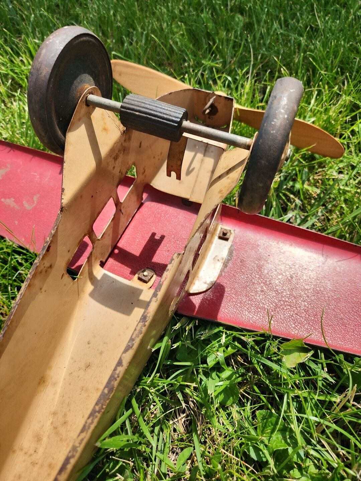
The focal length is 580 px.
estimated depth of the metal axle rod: 30.9 cm
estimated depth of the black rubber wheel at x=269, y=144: 28.2 cm
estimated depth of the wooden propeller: 38.7 cm
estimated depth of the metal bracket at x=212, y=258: 35.9 cm
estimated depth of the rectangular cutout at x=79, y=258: 35.1 cm
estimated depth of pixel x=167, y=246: 36.6 cm
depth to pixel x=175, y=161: 34.5 cm
